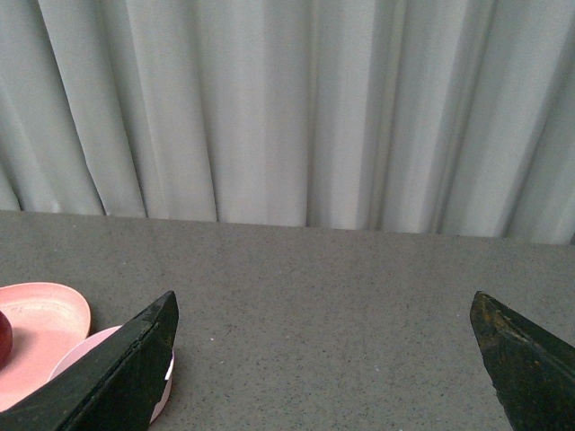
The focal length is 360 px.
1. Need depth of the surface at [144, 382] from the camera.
~8.1cm
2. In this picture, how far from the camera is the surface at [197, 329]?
~46.7cm
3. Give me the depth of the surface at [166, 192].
~67.1cm
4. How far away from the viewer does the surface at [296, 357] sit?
~42.8cm
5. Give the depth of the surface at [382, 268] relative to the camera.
~57.0cm
